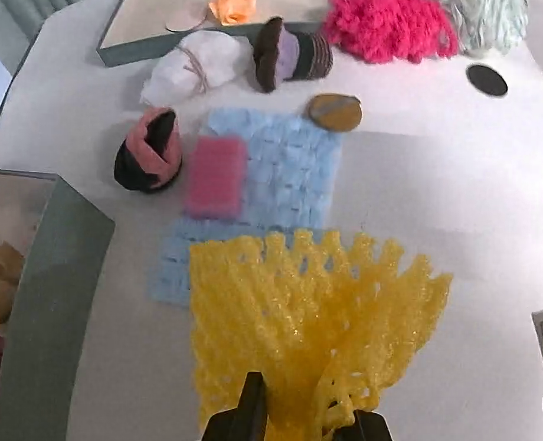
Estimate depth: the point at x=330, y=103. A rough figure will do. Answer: Somewhere near 13in.
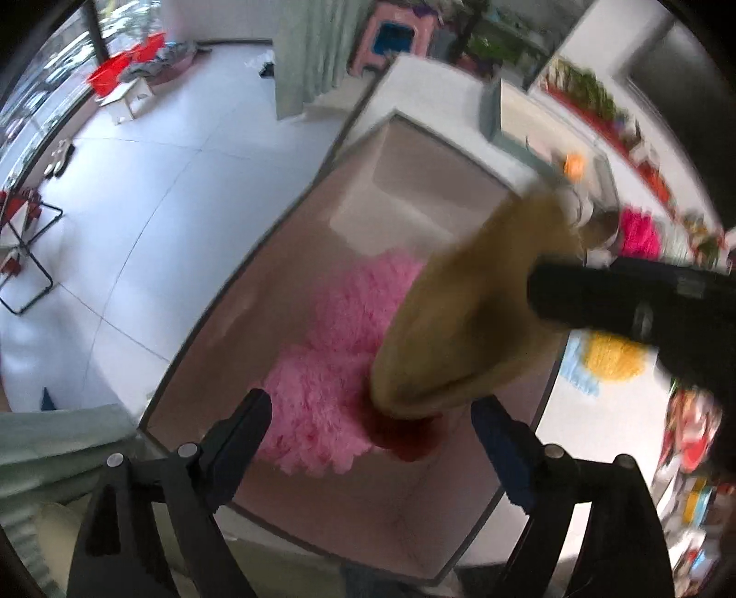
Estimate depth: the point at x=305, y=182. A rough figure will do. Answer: Somewhere near 35in.
